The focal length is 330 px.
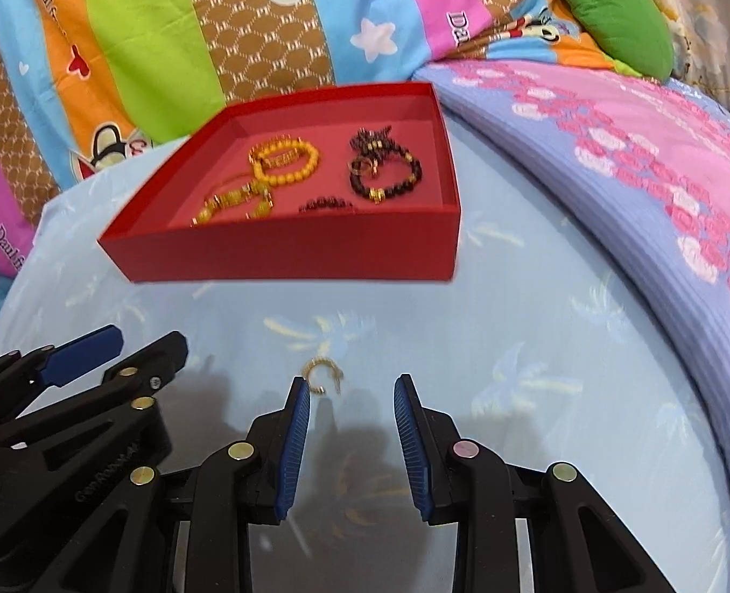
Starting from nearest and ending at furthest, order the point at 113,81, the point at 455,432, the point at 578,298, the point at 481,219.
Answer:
1. the point at 455,432
2. the point at 578,298
3. the point at 481,219
4. the point at 113,81

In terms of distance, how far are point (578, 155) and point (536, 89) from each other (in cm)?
16.4

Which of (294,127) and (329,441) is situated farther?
(294,127)

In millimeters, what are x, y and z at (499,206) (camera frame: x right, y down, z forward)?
(98, -65, 222)

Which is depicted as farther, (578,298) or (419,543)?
(578,298)

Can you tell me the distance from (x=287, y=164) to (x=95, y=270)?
0.221 metres

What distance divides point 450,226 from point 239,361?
0.127 m

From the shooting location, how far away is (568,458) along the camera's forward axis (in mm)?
114

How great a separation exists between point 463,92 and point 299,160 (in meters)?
0.187

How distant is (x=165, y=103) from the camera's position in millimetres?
332

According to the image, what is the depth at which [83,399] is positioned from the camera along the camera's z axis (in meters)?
0.075

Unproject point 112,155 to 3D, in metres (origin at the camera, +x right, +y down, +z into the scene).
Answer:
(-0.380, -0.219, 0.367)

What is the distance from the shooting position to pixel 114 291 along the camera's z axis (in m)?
0.222

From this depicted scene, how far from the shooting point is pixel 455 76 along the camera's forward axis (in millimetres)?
332

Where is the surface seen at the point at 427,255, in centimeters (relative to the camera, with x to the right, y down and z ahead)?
(3.2, -2.1, 16.9)

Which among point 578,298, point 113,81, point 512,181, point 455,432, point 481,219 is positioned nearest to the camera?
point 455,432

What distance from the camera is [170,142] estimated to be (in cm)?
36.4

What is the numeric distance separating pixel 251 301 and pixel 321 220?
0.071 metres

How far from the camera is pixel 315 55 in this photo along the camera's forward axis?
325 mm

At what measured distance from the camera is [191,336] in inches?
7.14

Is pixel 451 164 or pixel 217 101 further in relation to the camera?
pixel 217 101

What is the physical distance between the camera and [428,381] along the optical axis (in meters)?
0.149

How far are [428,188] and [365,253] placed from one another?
104mm
